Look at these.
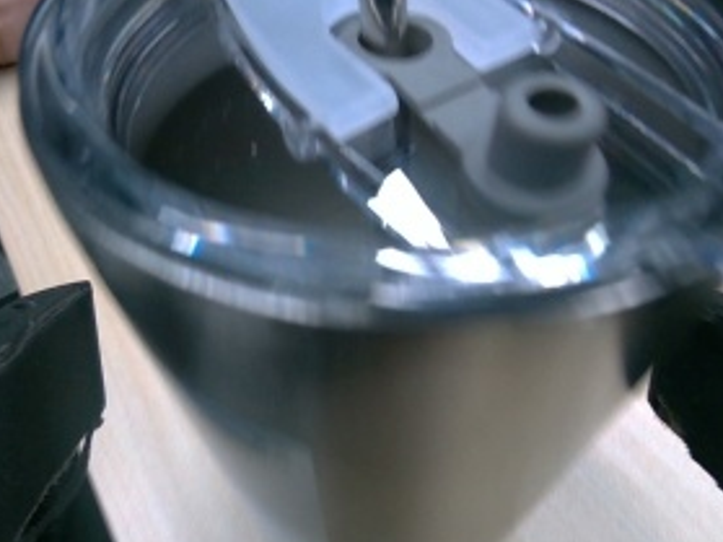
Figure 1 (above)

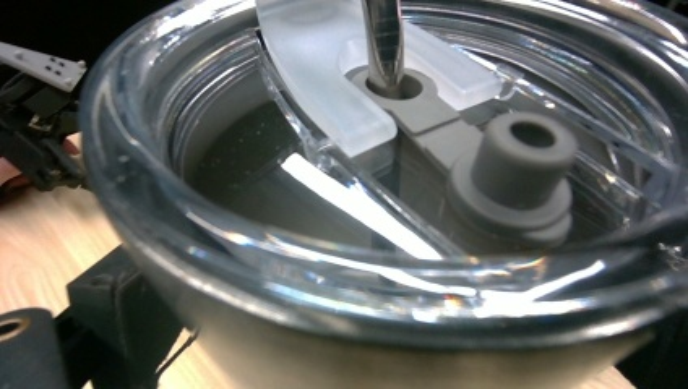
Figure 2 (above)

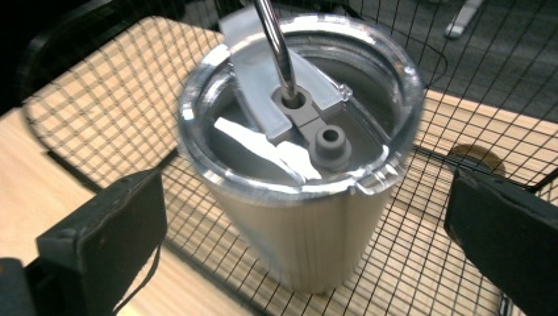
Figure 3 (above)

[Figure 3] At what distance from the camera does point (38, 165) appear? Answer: 0.336 m.
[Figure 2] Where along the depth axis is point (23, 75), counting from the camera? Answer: 0.321 m.
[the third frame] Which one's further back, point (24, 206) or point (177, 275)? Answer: Point (24, 206).
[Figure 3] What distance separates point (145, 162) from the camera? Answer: 0.323 m.
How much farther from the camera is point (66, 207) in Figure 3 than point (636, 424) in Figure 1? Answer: 0.084 m.
